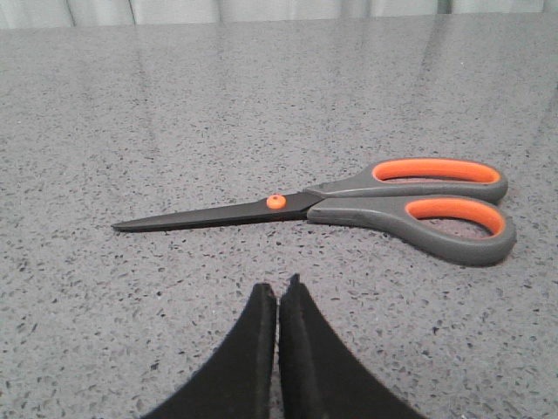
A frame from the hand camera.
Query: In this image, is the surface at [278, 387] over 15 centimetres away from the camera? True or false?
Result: false
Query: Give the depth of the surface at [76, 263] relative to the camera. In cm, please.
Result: I'd say 19.2 centimetres.
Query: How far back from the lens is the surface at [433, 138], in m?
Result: It's roughly 0.289 metres from the lens.
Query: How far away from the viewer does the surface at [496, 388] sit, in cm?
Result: Approximately 14.2 centimetres.
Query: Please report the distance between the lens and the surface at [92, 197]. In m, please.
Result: About 0.234 metres from the camera.
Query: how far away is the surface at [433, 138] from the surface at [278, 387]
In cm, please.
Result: Roughly 22.6 centimetres.
